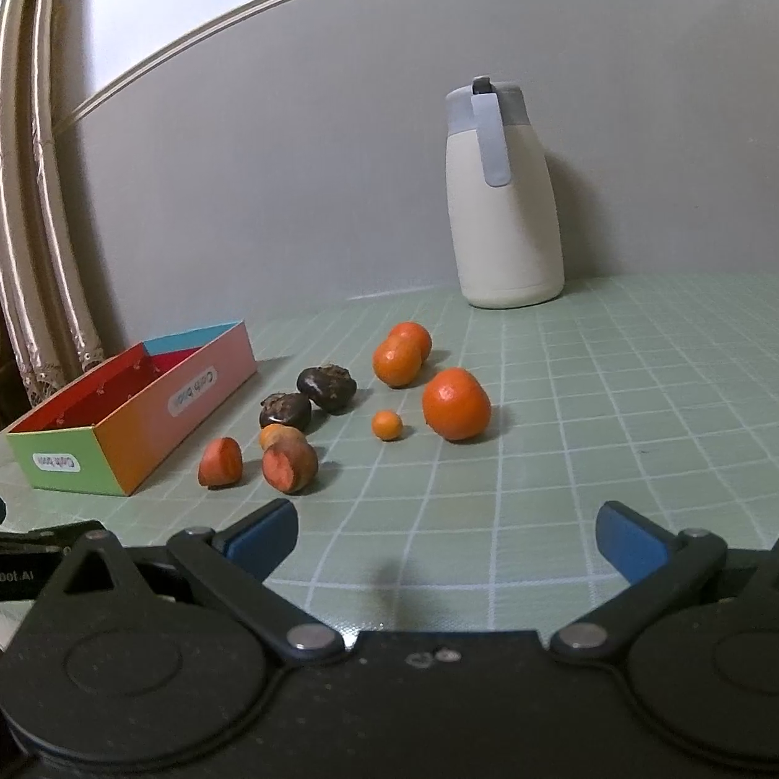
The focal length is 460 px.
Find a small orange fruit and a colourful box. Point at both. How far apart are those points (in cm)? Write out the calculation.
Small orange fruit: at (454, 400), depth ≈ 27.0 cm
Colourful box: at (111, 425), depth ≈ 27.2 cm
Gap in the image plane ≈ 25.1 cm
Depth gap = 27.2 - 27.0 = 0.2 cm
Distance = √(gap in the image plane² + depth gap²) = √(25.1² + 0.2²) = 25.1 cm
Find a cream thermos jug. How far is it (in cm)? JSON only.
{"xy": [499, 191], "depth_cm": 47.7}
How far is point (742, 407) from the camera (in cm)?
25.8
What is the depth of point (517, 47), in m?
0.513
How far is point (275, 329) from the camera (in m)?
0.662
